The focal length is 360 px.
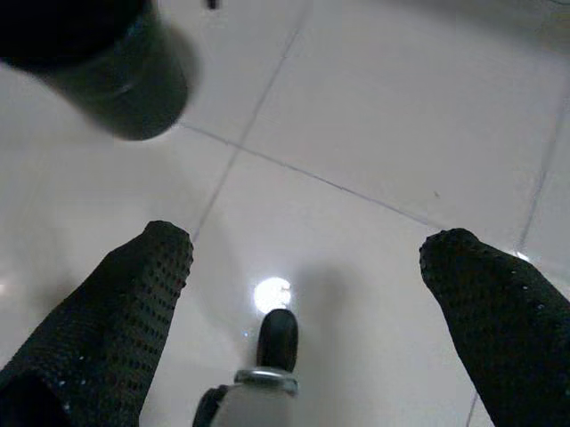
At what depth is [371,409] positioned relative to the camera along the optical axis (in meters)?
0.601

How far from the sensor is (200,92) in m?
0.730

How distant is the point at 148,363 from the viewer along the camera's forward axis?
0.073m

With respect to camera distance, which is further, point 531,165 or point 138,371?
point 531,165

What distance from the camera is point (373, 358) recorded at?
61.9 cm

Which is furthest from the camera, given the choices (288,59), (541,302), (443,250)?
(288,59)

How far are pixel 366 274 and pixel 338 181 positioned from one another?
18.1cm

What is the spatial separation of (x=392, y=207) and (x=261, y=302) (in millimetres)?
297

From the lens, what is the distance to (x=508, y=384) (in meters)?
0.069

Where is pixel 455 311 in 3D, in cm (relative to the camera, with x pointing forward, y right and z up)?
(8.5, 4.1, -2.4)

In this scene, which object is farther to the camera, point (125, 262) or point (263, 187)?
point (263, 187)

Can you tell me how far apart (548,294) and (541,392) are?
1.7 centimetres

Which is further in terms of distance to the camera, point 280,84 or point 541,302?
point 280,84

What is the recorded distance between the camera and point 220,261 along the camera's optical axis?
655mm

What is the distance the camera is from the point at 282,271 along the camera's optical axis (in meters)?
0.653

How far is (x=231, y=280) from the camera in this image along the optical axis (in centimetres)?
64.6

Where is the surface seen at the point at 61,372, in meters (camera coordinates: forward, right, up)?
(0.052, -0.032, -0.023)

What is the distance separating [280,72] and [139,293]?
0.733 meters

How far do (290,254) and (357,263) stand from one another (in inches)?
4.81

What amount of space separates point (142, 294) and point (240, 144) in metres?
0.648

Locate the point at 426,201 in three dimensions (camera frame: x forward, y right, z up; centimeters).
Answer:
(67.6, 26.6, 1.9)

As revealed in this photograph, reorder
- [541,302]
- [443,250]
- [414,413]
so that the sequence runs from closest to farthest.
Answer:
[541,302] < [443,250] < [414,413]

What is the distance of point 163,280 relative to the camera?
0.269 ft
